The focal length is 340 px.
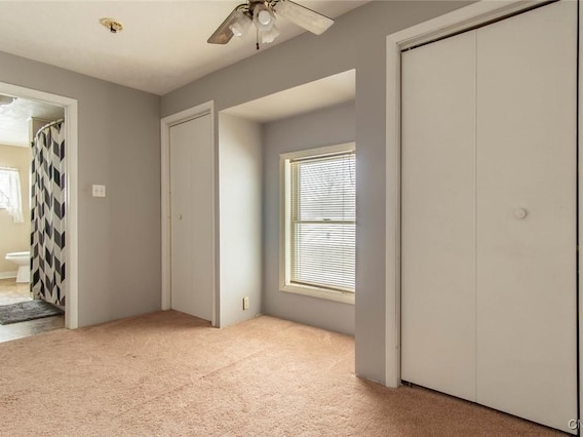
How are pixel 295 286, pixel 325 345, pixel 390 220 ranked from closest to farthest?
pixel 390 220, pixel 325 345, pixel 295 286

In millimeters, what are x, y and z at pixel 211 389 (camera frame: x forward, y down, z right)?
(2138, 1075, -502)

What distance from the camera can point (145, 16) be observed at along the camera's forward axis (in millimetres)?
2356

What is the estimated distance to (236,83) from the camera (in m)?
3.10

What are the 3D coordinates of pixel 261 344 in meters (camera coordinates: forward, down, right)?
(2.89, 1.06, -0.26)

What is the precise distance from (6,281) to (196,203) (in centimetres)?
445

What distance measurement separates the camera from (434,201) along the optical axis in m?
2.08

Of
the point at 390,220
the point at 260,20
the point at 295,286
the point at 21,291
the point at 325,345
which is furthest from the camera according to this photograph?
the point at 21,291

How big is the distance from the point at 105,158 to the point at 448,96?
3.17 meters

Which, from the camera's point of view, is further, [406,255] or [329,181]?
[329,181]

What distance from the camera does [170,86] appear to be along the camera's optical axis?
3.66 metres

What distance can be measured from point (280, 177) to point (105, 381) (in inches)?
91.3

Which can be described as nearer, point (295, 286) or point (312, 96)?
point (312, 96)

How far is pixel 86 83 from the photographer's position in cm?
332

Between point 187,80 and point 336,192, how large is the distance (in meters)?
1.92

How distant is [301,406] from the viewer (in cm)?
195

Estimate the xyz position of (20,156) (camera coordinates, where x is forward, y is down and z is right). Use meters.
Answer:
(6.13, -1.14, -4.98)

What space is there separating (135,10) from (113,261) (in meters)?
2.37

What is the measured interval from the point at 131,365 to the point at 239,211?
166 cm

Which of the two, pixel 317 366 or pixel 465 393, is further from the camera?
pixel 317 366

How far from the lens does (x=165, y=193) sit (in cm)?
392

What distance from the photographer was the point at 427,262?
2.12 m

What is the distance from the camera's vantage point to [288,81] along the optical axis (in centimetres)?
269
